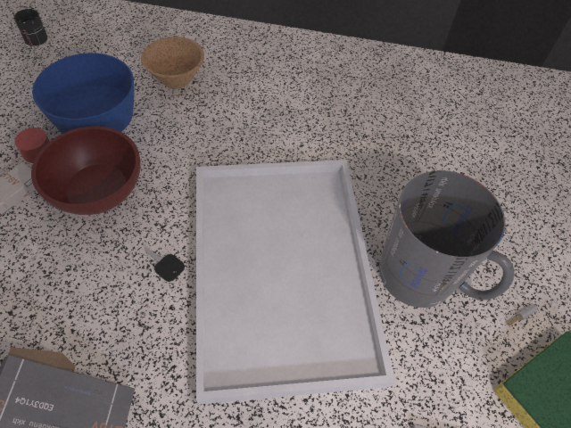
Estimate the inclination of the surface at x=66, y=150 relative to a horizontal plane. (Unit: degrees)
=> 68
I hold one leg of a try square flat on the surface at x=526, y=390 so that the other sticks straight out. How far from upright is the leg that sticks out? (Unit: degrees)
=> 0
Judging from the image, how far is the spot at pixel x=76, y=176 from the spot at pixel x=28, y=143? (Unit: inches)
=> 2.8
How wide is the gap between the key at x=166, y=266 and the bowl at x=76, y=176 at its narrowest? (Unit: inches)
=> 2.3
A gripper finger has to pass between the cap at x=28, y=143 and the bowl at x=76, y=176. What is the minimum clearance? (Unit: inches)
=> 1.1
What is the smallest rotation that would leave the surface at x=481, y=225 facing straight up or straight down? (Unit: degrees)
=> 87
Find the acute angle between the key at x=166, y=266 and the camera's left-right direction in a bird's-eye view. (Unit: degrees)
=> 39
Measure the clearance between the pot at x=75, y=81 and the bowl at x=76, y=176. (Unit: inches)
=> 0.3
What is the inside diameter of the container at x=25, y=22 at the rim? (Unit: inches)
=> 1.3
